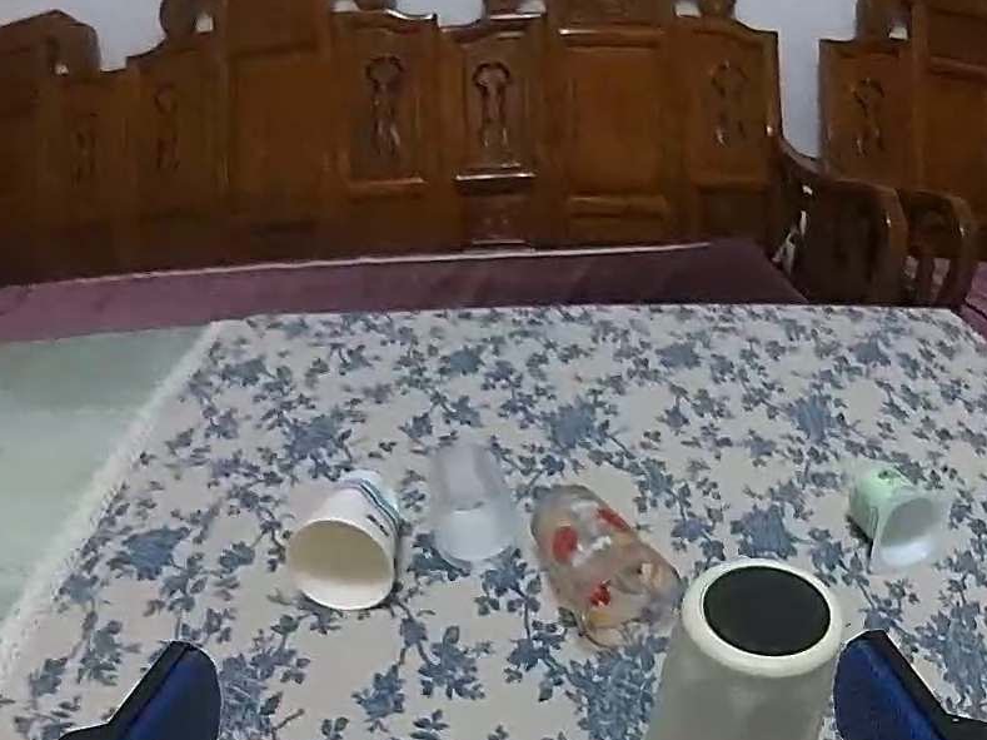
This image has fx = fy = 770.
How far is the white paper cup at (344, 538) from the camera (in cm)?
49.1
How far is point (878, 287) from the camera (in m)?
1.025
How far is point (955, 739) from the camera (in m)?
0.082
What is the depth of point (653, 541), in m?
0.548
